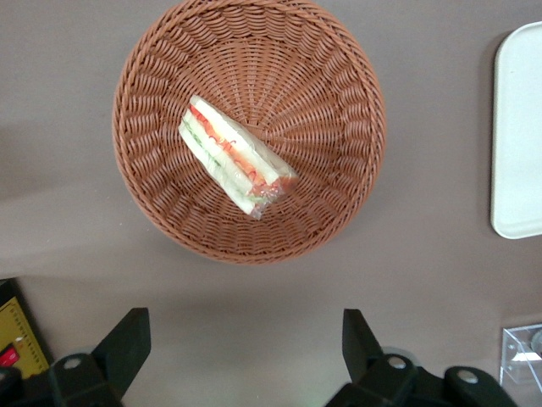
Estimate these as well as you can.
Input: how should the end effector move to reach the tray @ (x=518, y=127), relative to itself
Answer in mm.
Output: 320 millimeters right, 110 millimeters up and 263 millimeters forward
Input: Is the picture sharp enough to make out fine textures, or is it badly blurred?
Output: Fairly sharp, textures are visible
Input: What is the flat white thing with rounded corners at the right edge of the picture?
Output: It looks like a white tray, only partly in view.
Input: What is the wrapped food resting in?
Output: A round woven basket
